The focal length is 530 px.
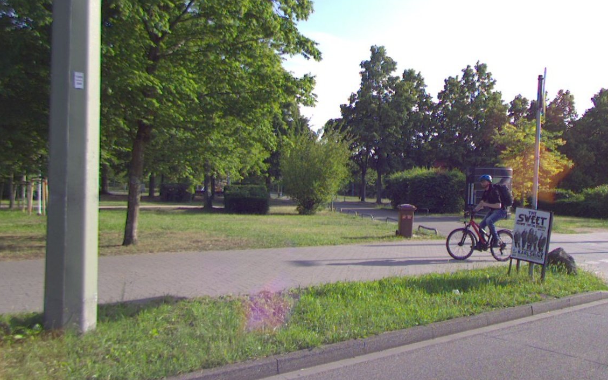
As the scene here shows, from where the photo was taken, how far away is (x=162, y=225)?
681 inches

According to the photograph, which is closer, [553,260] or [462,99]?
[553,260]

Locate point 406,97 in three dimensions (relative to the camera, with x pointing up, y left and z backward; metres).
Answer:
(8.22, -9.58, -48.84)

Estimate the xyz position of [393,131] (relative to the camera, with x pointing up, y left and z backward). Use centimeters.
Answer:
(527, -839, -4924)

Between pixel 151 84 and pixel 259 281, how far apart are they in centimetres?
424

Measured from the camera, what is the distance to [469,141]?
48164 mm

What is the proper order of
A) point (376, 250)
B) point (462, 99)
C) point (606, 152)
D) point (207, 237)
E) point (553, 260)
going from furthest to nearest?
point (606, 152) > point (462, 99) > point (207, 237) > point (376, 250) > point (553, 260)

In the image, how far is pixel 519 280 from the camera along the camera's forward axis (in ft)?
27.1

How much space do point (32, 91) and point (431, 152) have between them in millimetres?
44706

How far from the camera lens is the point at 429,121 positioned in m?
48.7

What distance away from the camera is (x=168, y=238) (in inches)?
509

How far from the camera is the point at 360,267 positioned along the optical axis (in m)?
9.19

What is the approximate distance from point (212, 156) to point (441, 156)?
42.3m

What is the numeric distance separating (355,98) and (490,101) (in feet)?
39.9

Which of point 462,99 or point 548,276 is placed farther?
point 462,99

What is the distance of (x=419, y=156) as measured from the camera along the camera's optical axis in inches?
1960

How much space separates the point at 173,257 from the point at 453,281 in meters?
4.90

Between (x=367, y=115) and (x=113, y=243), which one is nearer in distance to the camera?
(x=113, y=243)

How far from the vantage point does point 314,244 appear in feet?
40.2

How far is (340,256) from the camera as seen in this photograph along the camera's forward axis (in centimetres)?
1036

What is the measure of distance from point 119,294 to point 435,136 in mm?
46564

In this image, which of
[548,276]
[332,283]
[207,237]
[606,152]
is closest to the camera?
[332,283]

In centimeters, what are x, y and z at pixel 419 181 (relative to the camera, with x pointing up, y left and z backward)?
(46, -697, -3144)
